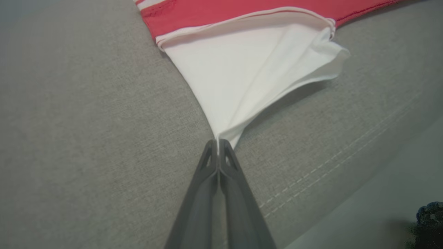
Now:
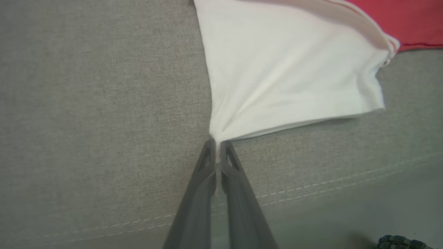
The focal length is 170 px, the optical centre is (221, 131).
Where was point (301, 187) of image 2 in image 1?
[301, 178]
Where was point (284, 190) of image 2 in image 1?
[286, 187]
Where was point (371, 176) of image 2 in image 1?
[361, 143]
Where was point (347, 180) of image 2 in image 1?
[341, 154]
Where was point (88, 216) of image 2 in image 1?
out of view
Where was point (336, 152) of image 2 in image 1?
[317, 133]
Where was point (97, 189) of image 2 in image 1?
out of view
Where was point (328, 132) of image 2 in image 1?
[301, 118]
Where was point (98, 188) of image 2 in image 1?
out of view
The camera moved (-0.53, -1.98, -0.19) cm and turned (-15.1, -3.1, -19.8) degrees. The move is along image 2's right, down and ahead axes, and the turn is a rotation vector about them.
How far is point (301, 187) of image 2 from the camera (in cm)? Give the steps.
Same point in image 1: (301, 178)
Lens distortion: small
With the camera's turn undone = (301, 178) rotated by (15.1, 3.1, 19.8) degrees = (295, 158)
Parallax in y = 158 − 187 = -29 px
Pixels from centre = 158 − 131 = 27 px
Depth = (focal length × move down − pixels from centre × move ahead) ÷ parallax = (170 × (-1.98) − 27 × (-0.19)) ÷ (-29) = (-336.6 − (-5.13)) ÷ (-29) = -331.47 ÷ (-29) = 11.4 cm
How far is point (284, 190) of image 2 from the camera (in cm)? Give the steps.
Same point in image 1: (286, 187)
Lens distortion: small
With the camera's turn undone = (286, 187) rotated by (15.1, 3.1, 19.8) degrees = (278, 161)
Parallax in y = 161 − 190 = -29 px
Pixels from centre = 161 − 131 = 30 px
Depth = (focal length × move down − pixels from centre × move ahead) ÷ parallax = (170 × (-1.98) − 30 × (-0.19)) ÷ (-29) = (-336.6 − (-5.7)) ÷ (-29) = -330.9 ÷ (-29) = 11.4 cm
